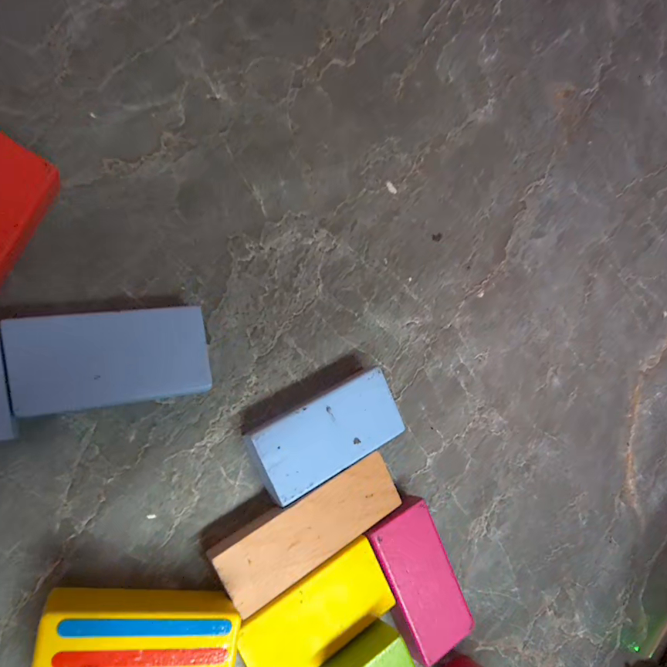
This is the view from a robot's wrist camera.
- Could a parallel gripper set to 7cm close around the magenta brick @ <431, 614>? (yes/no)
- yes
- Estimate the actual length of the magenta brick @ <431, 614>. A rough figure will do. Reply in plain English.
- It measures roughly 6cm.
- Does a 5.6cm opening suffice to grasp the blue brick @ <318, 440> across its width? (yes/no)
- yes
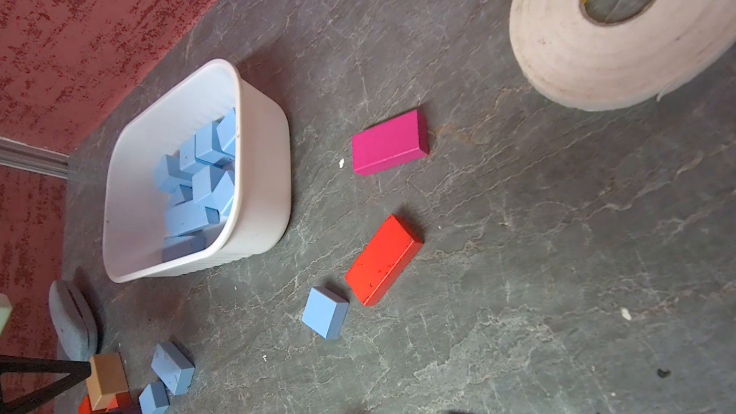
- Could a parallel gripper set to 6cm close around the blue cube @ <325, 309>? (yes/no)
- yes
